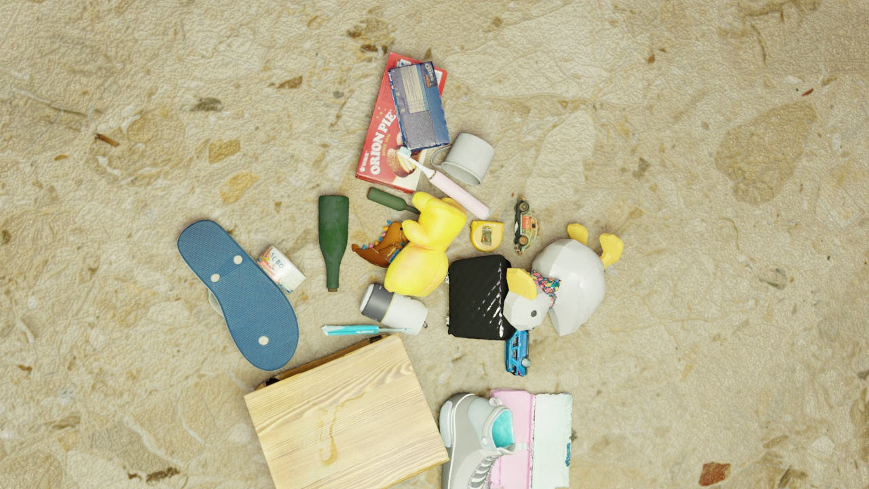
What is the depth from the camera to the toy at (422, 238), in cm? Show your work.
Edges: (445, 197), (409, 296)
Real size parallel to the image plane ≈ 18.9 cm
Size in pixels = √((445 - 409)² + (296 - 197)²) = 105 px
Focal length ≈ 620 px
Depth = focal length × real size / size in pixels = 620 × 18.9 / 105 = 111.6 cm
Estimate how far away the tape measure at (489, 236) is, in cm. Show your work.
Edges: (470, 235), (503, 235)
Real size parallel to the image plane ≈ 6.3 cm
Size in pixels = 503 - 470 = 33 px
Depth = focal length × real size / size in pixels = 620 × 6.3 / 33 = 118.4 cm
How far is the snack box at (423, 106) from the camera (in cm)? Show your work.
Edges: (409, 64), (428, 148)
Real size parallel to the image plane ≈ 15.3 cm
Size in pixels = √((428 - 409)² + (148 - 64)²) = 86 px
Depth = focal length × real size / size in pixels = 620 × 15.3 / 86 = 110.3 cm
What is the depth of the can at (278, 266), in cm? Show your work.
Edges: (263, 252), (297, 286)
Real size parallel to the image plane ≈ 8.6 cm
Size in pixels = √((297 - 263)² + (286 - 252)²) = 48 px
Depth = focal length × real size / size in pixels = 620 × 8.6 / 48 = 111.1 cm
